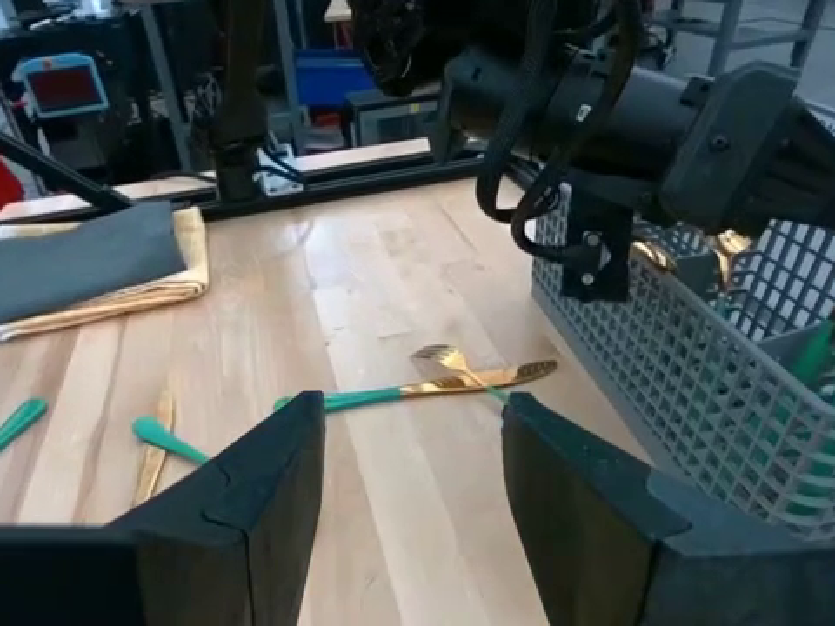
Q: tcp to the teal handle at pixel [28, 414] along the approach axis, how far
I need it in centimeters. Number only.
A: 29.7
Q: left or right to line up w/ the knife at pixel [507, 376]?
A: right
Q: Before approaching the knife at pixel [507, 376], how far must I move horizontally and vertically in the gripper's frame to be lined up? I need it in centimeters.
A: 10.3 right, 14.5 down
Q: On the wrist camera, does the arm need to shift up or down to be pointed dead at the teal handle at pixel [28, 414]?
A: down
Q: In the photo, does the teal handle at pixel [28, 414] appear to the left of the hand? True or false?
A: True
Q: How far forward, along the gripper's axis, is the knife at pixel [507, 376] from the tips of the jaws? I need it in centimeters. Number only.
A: 30.2
